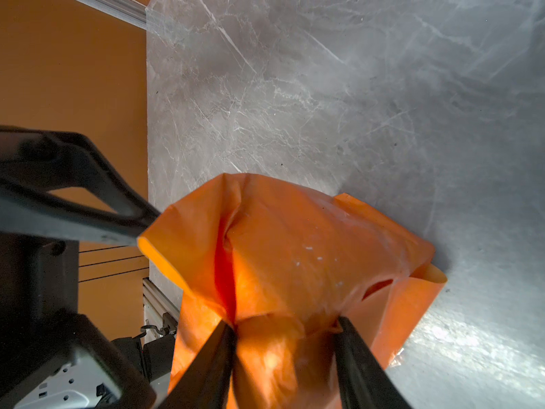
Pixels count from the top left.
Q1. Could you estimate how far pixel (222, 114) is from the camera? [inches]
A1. 13.7in

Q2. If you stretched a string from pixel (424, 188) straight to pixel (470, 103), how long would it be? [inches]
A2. 2.1in

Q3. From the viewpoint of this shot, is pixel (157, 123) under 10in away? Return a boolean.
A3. False

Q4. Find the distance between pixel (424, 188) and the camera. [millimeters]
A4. 152mm

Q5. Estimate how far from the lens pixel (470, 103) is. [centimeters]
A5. 13.1cm

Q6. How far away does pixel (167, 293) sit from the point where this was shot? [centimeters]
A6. 56.7cm

